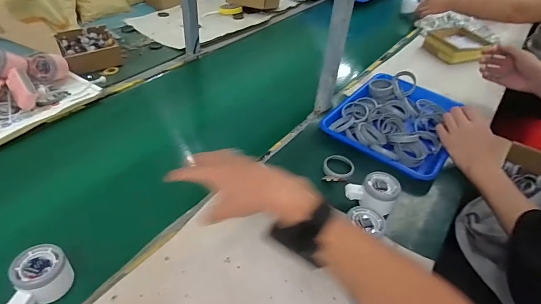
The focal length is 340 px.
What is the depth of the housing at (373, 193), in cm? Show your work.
Edges: (346, 184), (392, 209)
Actual size: about 8.8 cm
Size in pixels = sqrt((392 - 346)^2 + (209 - 184)^2) = 52 px
Distance from the camera = focal length * actual size / size in pixels = 340 * 8.8 / 52 = 57.5 cm
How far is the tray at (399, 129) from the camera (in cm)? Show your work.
Edges: (327, 114), (440, 170)
Actual size: about 28.2 cm
Size in pixels = sqrt((440 - 327)^2 + (170 - 114)^2) = 126 px
Distance from the camera = focal length * actual size / size in pixels = 340 * 28.2 / 126 = 76.1 cm
